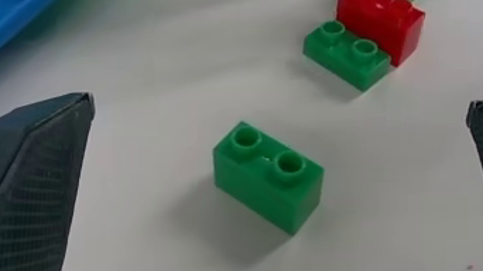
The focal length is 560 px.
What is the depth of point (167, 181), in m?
0.192
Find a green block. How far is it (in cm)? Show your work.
Position in the image: (260, 171)
Edge pixels: (217, 147), (316, 206)
Apparent span = √((316 − 217)² + (206 − 147)²) = 115 px
Actual span ≈ 3.6 cm
Distance = focal length × actual span / apparent span = 560 × 3.6 / 115 = 17.5 cm
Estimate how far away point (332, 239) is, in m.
0.175
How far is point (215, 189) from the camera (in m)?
0.188
